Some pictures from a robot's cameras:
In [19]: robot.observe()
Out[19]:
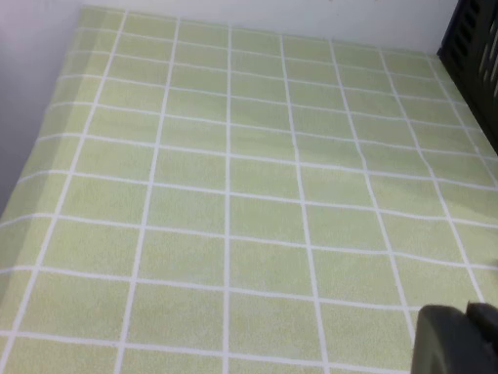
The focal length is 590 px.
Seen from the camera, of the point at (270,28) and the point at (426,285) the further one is the point at (270,28).
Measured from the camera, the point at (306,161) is 40.0 centimeters away.
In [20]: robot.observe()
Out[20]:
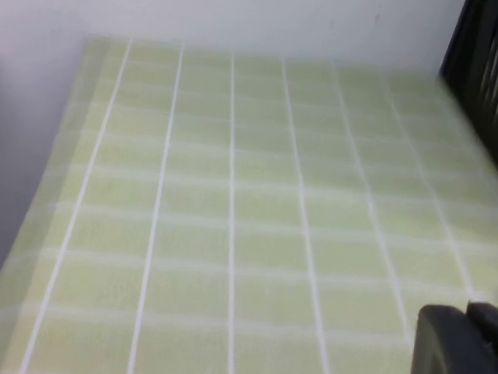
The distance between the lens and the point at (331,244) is 36.1 centimeters.
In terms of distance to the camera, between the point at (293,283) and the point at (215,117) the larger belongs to the point at (215,117).
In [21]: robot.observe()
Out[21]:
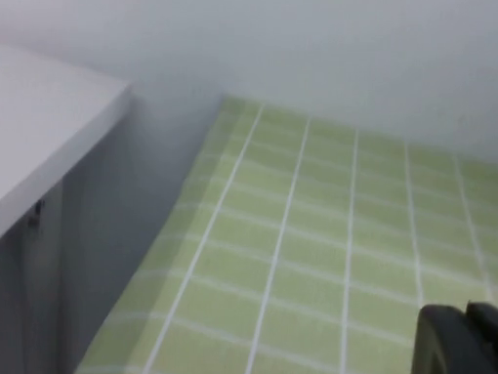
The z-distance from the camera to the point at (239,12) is 55.0 centimeters.
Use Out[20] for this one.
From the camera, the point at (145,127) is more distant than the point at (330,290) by 10.6 centimeters.
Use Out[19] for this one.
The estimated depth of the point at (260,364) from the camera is 26.8 centimeters.
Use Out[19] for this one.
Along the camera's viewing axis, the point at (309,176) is 38.7 centimeters out.
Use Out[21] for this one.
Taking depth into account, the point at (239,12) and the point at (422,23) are 16.2 centimeters apart.
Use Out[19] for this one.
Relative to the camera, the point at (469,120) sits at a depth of 48.2 centimeters.
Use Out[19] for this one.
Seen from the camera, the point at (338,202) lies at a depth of 37.1 centimeters.
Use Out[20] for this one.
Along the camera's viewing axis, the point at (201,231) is 35.3 centimeters out.
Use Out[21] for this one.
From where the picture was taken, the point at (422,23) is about 52.5 centimeters away.
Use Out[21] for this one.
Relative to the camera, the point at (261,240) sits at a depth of 39.1 centimeters.
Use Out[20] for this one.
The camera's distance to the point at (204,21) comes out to 54.4 centimeters.
